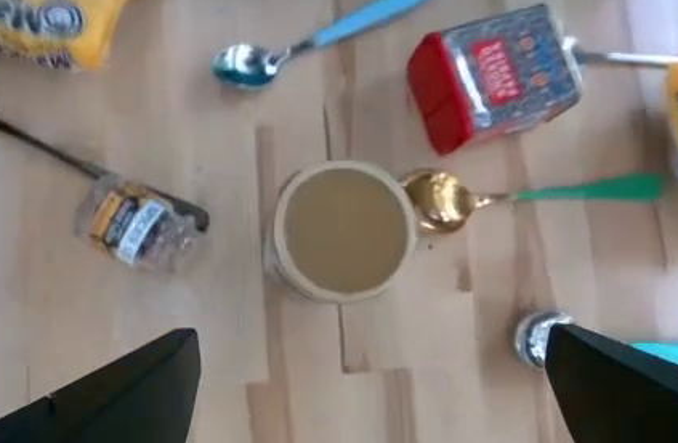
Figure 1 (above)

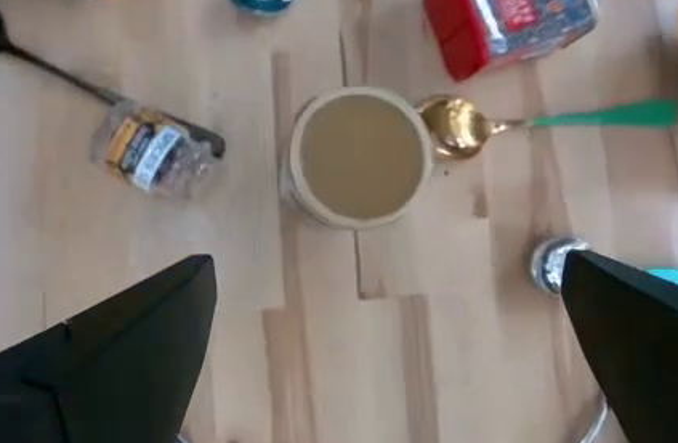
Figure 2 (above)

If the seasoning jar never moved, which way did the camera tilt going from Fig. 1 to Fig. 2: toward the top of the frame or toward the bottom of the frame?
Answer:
Toward the bottom of the frame.
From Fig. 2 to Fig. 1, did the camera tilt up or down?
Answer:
Up.
